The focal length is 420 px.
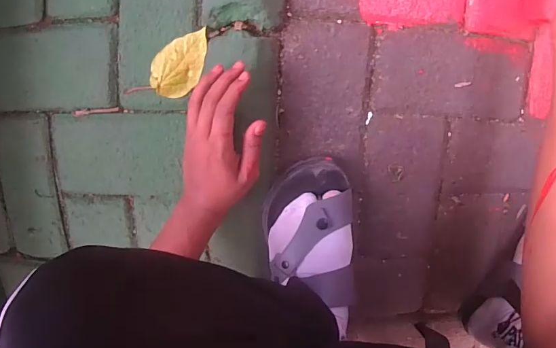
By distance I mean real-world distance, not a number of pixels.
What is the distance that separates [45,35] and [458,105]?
52.7 centimetres

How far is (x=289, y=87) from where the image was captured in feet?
1.563

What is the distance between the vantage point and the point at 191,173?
451 millimetres

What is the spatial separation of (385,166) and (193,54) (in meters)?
0.267

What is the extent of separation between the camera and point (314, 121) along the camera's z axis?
49.1 cm

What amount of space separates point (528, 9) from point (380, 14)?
196mm

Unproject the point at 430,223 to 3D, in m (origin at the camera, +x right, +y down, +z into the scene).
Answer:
(0.205, 0.069, 0.540)

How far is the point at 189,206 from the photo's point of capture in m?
0.451

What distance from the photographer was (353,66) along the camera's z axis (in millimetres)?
465

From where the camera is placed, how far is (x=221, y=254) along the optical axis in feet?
1.773

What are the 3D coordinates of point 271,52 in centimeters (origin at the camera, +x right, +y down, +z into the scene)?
(-1.1, -13.5, 45.8)

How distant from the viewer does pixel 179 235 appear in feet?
1.456

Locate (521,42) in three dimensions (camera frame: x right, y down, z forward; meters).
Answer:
(0.298, -0.168, 0.441)

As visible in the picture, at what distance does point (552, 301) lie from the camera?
0.278 metres

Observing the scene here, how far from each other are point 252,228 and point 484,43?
368 mm

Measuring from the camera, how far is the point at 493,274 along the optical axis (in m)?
0.581
